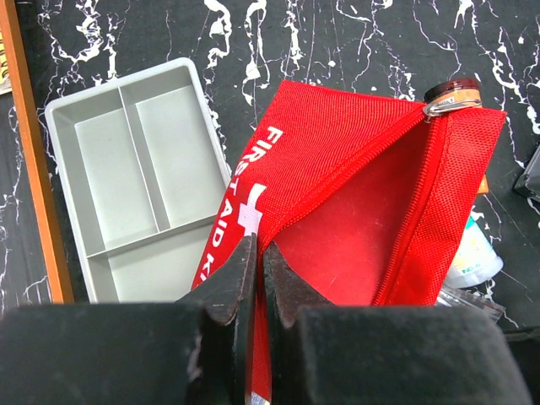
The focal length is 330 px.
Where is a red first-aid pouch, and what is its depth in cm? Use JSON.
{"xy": [360, 186], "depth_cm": 17.8}
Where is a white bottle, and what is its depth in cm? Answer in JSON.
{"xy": [477, 261], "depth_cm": 25.5}
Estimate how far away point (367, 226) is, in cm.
18.1
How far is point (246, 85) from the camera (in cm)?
33.0
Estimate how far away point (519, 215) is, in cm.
30.1
